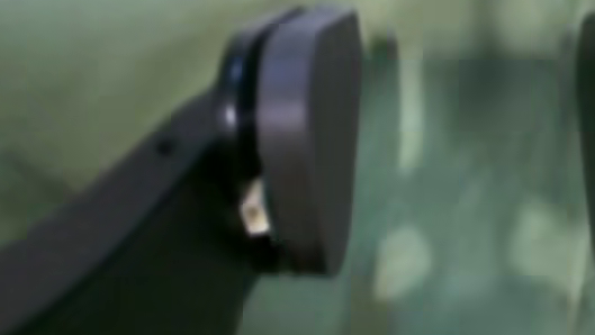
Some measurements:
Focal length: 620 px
closer to camera (the surface at (487, 51) vs the t-shirt seen at (19, 70)):
The surface at (487, 51)
the surface at (185, 156) depth:
8.6 centimetres
distance camera to the surface at (480, 79):
15.1 centimetres
range the t-shirt seen at (19, 70) to the surface at (153, 75):
3.3 centimetres
range offset the surface at (153, 75) behind the surface at (86, 243):
9.5 centimetres
